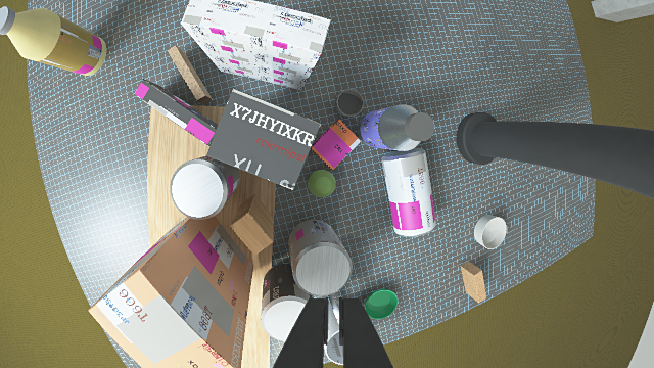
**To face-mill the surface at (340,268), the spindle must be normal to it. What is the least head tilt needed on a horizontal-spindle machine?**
90 deg.

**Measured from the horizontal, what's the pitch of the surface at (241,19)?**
0 deg.

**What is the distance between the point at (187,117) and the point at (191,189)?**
9.5cm.

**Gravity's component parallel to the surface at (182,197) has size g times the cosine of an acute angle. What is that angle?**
90 deg.

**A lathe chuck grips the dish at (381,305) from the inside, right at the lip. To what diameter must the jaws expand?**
5.6cm.

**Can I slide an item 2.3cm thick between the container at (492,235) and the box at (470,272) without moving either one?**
Yes.

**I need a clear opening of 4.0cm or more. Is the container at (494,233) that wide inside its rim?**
Yes.

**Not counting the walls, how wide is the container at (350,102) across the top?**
3.6cm.

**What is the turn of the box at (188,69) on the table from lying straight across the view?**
58 deg.

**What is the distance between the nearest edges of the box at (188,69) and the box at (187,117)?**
1.3cm.

